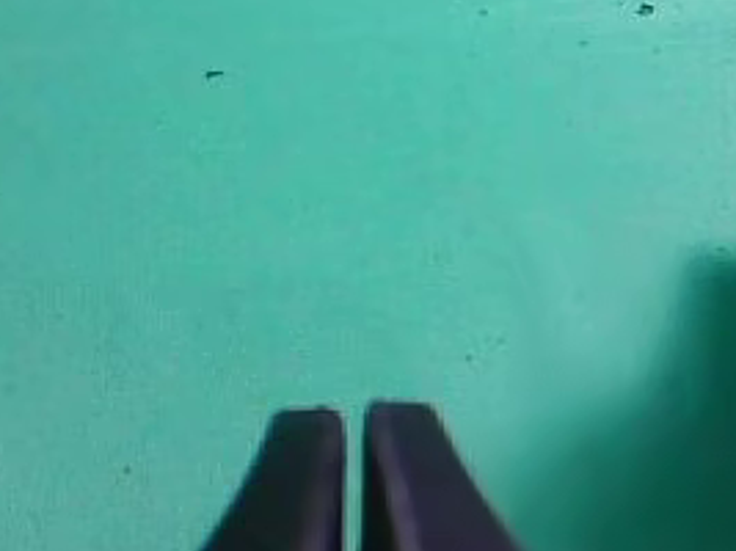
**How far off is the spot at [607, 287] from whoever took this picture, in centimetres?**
31.2

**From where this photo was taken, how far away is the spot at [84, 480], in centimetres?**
27.9

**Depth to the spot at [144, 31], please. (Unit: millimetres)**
390

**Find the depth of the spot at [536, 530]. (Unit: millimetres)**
266

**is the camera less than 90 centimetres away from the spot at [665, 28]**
Yep.

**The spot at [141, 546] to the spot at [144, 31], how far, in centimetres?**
17.5

